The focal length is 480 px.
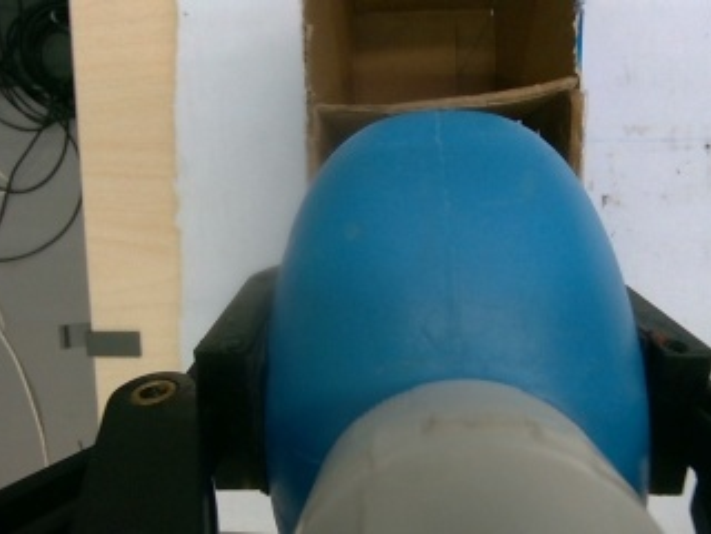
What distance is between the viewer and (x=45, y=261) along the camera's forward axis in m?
1.074

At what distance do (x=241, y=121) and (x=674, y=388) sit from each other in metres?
0.326

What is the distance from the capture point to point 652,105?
302 mm

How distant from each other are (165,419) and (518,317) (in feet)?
0.166

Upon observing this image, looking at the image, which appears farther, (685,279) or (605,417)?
(685,279)

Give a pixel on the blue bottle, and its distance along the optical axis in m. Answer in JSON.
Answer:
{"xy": [449, 290], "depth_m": 0.070}

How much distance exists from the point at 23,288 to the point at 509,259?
1.259 metres

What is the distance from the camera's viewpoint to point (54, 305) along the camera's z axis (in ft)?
3.563

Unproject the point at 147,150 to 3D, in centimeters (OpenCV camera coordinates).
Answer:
(-15.7, -8.8, 37.3)

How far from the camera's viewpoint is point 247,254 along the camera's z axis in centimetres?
35.7

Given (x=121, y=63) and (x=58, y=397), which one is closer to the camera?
(x=121, y=63)

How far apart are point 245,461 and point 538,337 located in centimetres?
5.0

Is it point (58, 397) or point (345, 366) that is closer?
point (345, 366)

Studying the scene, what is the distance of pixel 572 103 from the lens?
16.1 centimetres

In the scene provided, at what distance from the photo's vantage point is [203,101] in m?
0.349

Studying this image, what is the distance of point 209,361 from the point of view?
0.074 meters

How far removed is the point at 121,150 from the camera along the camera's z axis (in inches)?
14.82

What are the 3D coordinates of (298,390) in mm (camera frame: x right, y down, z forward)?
(-8, 18, 73)
